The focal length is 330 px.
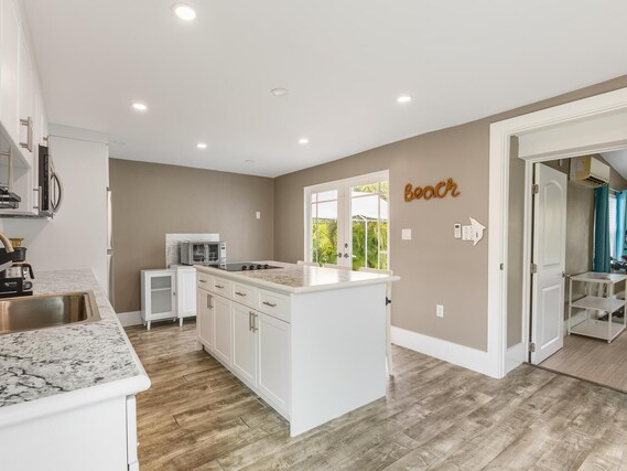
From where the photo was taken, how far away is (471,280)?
3.16m

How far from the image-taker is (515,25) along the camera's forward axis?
175 centimetres

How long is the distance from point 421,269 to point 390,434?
1888 millimetres

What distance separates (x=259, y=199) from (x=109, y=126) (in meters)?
2.94

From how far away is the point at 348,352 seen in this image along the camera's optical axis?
7.54ft

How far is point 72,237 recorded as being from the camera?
3.32 meters

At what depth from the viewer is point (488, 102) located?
273cm

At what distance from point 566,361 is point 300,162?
12.9 feet

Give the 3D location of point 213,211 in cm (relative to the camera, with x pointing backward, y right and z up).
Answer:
(-535, -167, 40)

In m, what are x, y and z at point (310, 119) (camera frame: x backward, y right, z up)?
(-3.12, -0.04, 1.11)

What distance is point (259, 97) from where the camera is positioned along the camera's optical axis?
261cm

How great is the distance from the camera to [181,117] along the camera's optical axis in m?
3.00

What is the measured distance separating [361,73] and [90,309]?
214cm

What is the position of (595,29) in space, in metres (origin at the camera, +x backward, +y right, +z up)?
(-1.79, 1.50, 1.10)

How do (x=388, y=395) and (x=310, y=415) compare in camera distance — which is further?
(x=388, y=395)

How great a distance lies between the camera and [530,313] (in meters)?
3.26

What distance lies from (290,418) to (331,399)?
0.32 meters

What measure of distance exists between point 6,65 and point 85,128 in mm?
2541

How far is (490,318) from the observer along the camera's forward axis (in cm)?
299

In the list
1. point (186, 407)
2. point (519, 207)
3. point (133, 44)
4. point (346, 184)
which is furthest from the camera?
point (346, 184)

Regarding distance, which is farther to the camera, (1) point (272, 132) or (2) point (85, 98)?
(1) point (272, 132)

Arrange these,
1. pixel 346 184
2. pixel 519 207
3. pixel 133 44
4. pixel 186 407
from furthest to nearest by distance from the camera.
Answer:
pixel 346 184
pixel 519 207
pixel 186 407
pixel 133 44

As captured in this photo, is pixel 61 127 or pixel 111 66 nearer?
pixel 111 66
